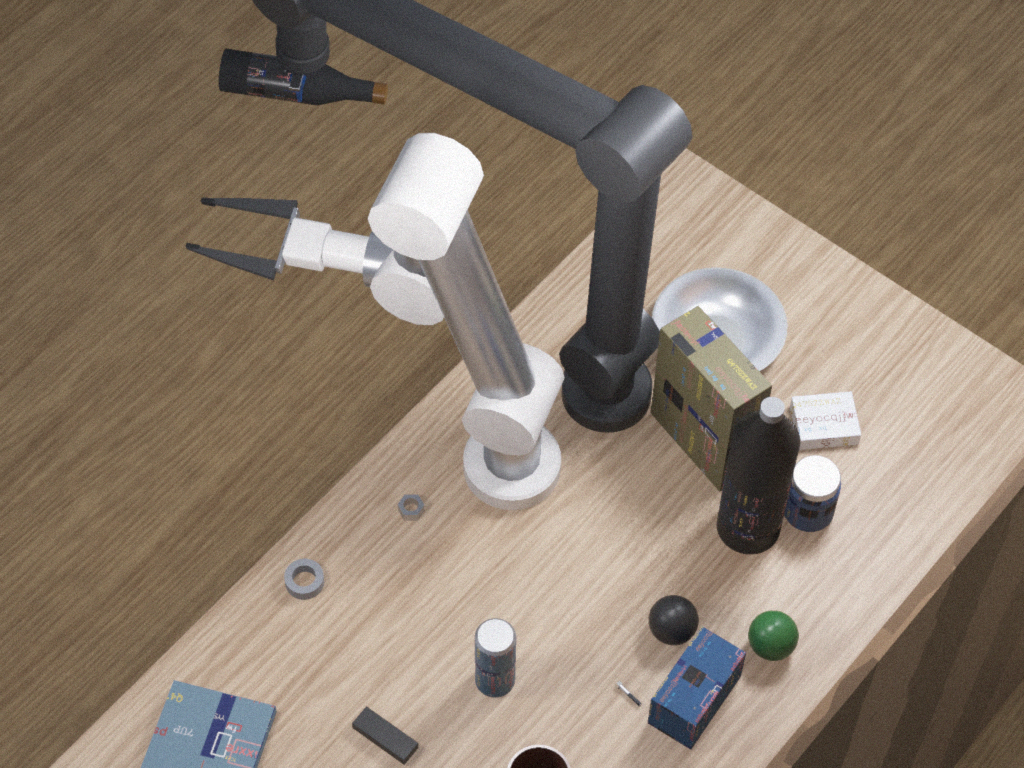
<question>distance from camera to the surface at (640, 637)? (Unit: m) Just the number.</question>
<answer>3.04</answer>
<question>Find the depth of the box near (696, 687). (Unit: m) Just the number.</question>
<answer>2.92</answer>
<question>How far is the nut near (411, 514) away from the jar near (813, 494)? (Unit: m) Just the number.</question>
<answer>0.55</answer>
